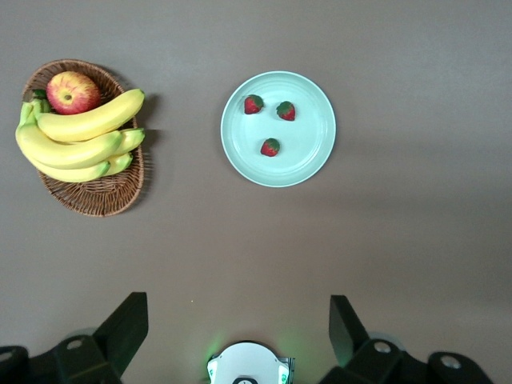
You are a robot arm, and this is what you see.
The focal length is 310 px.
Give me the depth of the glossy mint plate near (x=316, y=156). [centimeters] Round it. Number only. 56
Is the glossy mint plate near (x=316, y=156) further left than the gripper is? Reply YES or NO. NO
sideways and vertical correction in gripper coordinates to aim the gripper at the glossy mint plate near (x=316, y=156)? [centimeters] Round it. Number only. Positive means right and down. (11, -10)
